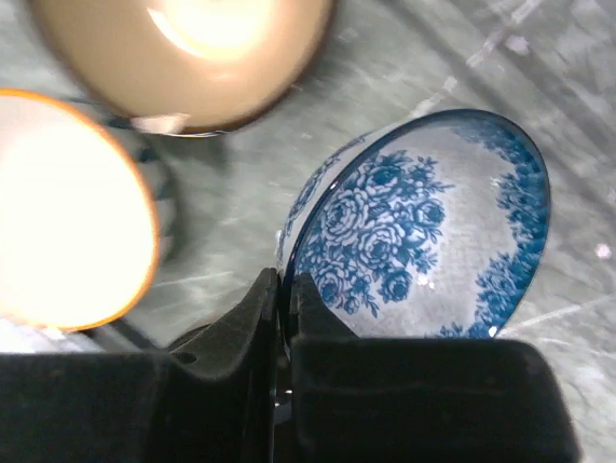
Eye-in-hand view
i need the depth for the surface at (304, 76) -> 5.7 inches or so.
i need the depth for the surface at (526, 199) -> 7.0 inches or so.
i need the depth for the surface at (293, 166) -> 8.5 inches or so.
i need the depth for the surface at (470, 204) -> 7.1 inches or so.
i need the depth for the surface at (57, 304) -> 8.1 inches or so.
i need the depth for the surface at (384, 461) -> 1.1 inches or so.
